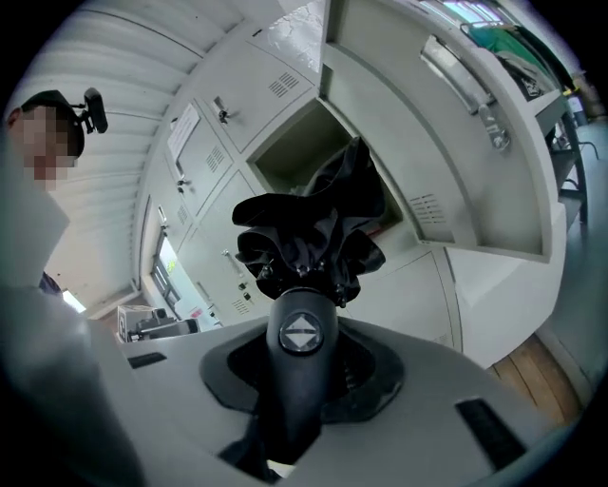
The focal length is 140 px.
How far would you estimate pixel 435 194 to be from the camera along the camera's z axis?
182mm

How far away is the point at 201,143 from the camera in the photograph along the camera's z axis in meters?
0.366

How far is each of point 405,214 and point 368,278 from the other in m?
0.171

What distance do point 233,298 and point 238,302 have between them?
0.030m

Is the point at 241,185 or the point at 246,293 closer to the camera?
the point at 241,185

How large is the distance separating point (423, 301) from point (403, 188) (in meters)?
0.295

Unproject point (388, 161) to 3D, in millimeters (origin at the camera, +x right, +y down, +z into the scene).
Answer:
(166, -162, 241)

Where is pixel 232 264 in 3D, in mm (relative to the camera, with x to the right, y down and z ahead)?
(-248, 77, 457)

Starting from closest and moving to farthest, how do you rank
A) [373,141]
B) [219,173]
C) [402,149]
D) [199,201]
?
[402,149]
[373,141]
[219,173]
[199,201]

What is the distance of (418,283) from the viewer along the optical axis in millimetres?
295

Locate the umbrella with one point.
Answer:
[310, 233]

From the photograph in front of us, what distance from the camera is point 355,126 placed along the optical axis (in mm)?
249

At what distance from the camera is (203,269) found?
1.718 ft

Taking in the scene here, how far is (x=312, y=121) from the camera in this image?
13.35 inches

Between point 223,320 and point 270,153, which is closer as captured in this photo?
point 270,153

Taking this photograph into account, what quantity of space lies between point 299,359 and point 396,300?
0.364m

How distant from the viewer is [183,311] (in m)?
1.261

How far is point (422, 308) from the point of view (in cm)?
30.6
